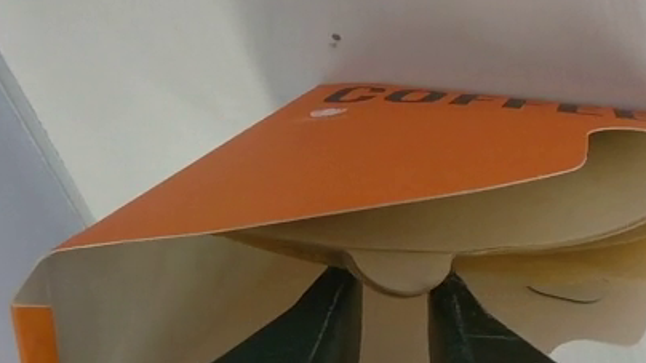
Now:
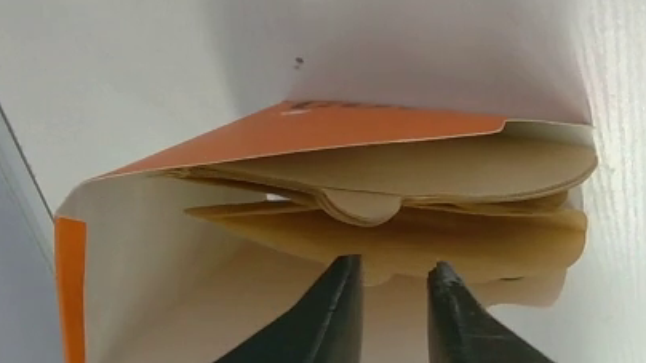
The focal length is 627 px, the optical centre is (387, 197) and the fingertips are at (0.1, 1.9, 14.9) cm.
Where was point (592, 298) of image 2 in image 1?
out of view
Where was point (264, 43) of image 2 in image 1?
[296, 19]
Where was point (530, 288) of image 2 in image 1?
[608, 318]
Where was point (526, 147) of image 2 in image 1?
[612, 163]
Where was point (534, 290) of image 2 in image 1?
[615, 322]
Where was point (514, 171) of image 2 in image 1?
[596, 197]
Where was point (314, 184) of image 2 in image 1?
[339, 245]
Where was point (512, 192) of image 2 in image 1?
[593, 232]
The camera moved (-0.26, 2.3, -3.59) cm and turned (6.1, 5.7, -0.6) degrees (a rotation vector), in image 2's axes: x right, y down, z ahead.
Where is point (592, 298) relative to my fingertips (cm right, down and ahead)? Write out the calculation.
Match in image 1: out of view, so can't triangulate
Depth ~ 26.5 cm
Right of the camera = (x - centre x) * depth / focal length = (592 - 387) * 26.5 / 627 = 8.7 cm
Down from the camera = (y - centre y) * depth / focal length = (298 - 197) * 26.5 / 627 = 4.3 cm
From the fingertips = (right, down, depth) - fingertips = (8.7, 4.3, 26.5) - (0.1, 1.9, 14.9) = (8.6, 2.4, 11.6) cm
Between the fingers? no
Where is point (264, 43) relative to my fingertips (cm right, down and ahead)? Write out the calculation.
Match in image 1: (296, 19)
Lens distortion: small
Corrected for the turn = (296, 19) rotated by (-6.1, -5.7, 0.6) degrees = (236, 85)
Shift in y = 85 - 43 = 42 px
Pixels from centre = 85 - 197 = -112 px
Depth = (focal length * move down - pixels from centre * move ahead) / shift = (627 * 2.3 - (-112) * (-3.59)) / 42 = (1442.1 - 402.08) / 42 = 1040.02 / 42 = 24.8 cm
Right of the camera = (x - centre x) * depth / focal length = (264 - 387) * 24.8 / 627 = -4.9 cm
Down from the camera = (y - centre y) * depth / focal length = (43 - 197) * 24.8 / 627 = -6.1 cm
From the fingertips = (right, down, depth) - fingertips = (-4.9, -6.1, 24.8) - (0.1, 1.9, 14.9) = (-5.0, -8.0, 9.9) cm
Between the fingers? no
